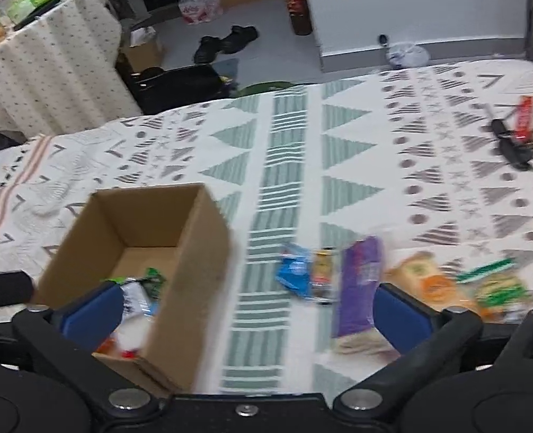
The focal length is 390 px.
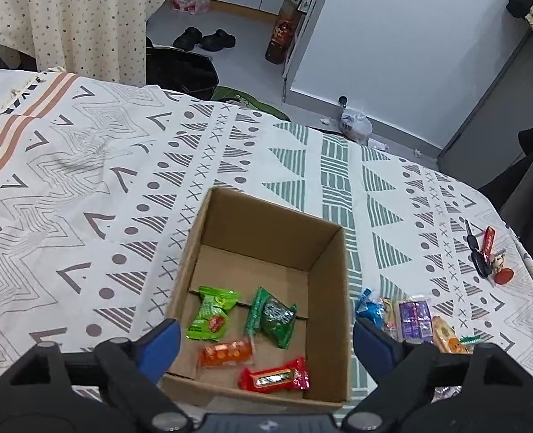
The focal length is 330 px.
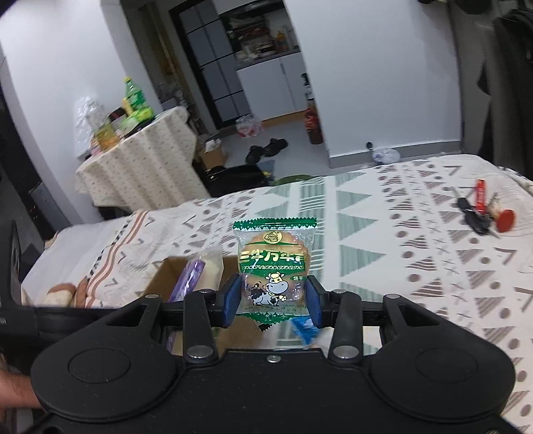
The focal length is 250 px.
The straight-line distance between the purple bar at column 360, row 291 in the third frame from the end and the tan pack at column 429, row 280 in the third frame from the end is 6.6 cm.
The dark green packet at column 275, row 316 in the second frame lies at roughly 34.8 cm from the camera.
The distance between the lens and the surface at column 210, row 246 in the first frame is 39.7 cm.
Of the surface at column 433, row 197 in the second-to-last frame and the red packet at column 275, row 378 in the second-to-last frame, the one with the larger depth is the surface at column 433, row 197 in the second-to-last frame.
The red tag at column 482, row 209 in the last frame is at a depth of 32.6 cm.
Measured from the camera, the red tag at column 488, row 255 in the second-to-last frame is 56.2 cm away.
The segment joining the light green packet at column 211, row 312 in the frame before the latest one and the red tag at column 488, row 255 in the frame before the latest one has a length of 55.6 cm.
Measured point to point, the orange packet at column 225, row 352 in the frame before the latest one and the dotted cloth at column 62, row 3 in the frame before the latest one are 80.6 cm apart.
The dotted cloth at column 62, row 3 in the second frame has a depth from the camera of 54.5 cm.
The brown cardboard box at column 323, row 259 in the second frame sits 39.3 cm from the camera.
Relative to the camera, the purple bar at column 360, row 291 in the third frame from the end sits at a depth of 34.5 cm.
